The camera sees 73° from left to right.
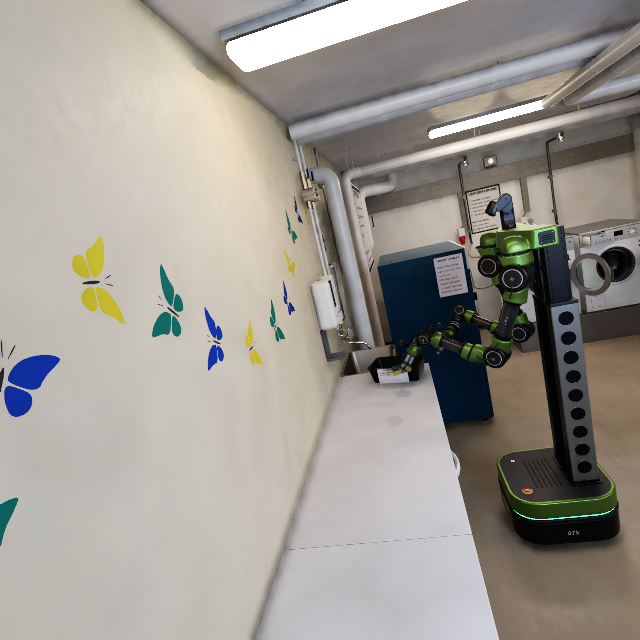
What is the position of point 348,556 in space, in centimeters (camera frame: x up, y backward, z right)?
(-67.1, -123.2, 8.1)

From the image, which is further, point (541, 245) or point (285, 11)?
point (541, 245)

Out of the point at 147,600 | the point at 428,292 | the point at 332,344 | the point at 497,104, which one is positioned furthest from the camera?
the point at 497,104

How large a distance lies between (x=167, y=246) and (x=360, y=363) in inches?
93.50

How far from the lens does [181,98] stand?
1232 mm

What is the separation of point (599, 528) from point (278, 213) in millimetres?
2084

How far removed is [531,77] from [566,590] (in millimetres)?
2605

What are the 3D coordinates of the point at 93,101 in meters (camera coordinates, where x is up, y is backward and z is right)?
(0.420, -0.835, -0.436)

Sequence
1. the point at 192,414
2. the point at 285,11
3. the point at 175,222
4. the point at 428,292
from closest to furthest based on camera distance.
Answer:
the point at 192,414, the point at 175,222, the point at 285,11, the point at 428,292

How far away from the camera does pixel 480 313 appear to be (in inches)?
221.15

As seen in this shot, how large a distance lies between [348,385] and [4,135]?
2.123m

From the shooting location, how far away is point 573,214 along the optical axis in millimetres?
5179

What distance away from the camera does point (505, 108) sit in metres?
3.686

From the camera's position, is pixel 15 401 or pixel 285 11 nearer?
pixel 15 401

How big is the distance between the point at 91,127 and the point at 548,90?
3.773m

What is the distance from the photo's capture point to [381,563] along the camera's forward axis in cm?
117.9

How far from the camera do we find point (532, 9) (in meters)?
1.753

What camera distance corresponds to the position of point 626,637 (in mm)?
1613

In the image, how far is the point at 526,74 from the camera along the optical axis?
233.9 centimetres

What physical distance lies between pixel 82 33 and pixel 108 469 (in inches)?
32.18

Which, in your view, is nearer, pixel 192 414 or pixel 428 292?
pixel 192 414

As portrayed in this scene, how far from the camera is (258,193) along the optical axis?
5.887ft

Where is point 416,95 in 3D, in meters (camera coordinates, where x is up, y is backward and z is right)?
(1.240, -2.398, 0.533)
